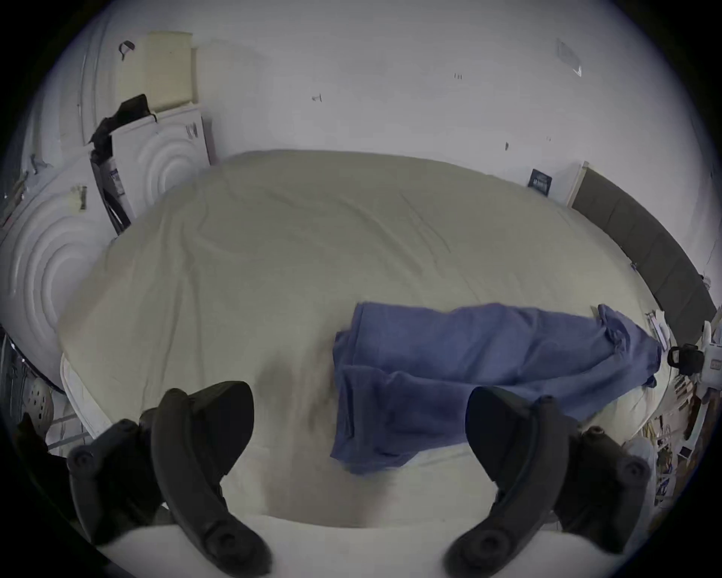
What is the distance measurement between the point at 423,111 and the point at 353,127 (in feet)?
1.11

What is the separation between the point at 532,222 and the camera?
1.529ft

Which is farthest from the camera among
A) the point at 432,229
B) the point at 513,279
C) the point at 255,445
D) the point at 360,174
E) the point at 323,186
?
the point at 360,174

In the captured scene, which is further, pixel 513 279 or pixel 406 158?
pixel 406 158

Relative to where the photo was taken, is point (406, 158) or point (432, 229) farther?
point (406, 158)

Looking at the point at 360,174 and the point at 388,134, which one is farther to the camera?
the point at 388,134

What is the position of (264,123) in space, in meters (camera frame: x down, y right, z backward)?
(-0.840, -0.491, -0.784)

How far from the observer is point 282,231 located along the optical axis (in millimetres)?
319

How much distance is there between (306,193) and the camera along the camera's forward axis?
426 mm

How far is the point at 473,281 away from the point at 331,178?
1.412ft

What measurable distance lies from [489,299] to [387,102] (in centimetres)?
98.3

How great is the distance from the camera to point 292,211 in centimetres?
36.7

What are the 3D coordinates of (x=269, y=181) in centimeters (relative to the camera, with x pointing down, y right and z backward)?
(-28.9, -24.6, -49.0)

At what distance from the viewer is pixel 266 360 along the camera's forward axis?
18.2 centimetres

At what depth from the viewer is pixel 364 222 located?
34.8cm

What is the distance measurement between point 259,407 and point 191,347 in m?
0.11

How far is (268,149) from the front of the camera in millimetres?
888

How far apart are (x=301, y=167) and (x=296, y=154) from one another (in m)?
0.28

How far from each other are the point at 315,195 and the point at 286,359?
0.36 meters

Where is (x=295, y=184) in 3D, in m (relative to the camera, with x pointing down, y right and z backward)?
(-0.263, -0.165, -0.471)

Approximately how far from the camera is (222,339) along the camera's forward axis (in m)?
0.19

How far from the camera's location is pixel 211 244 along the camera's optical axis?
293 mm

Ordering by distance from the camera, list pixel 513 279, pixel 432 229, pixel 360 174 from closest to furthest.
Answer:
pixel 513 279 → pixel 432 229 → pixel 360 174
